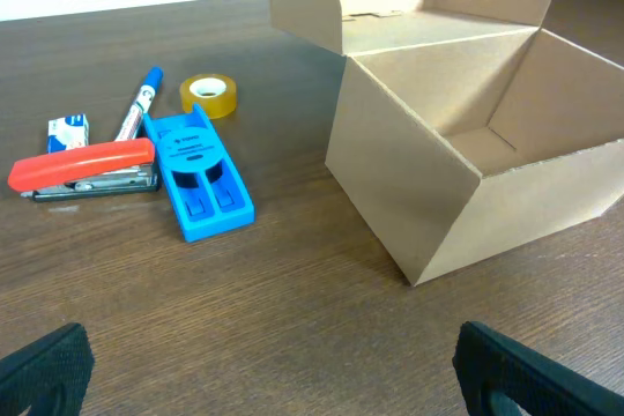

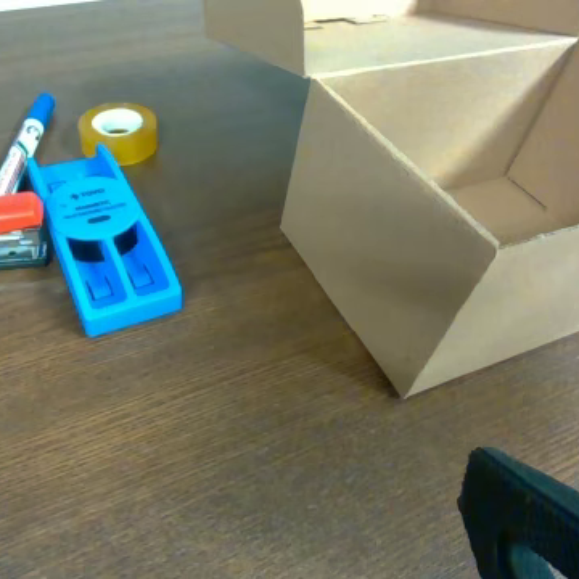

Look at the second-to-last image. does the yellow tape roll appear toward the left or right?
Left
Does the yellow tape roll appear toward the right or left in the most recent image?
Left
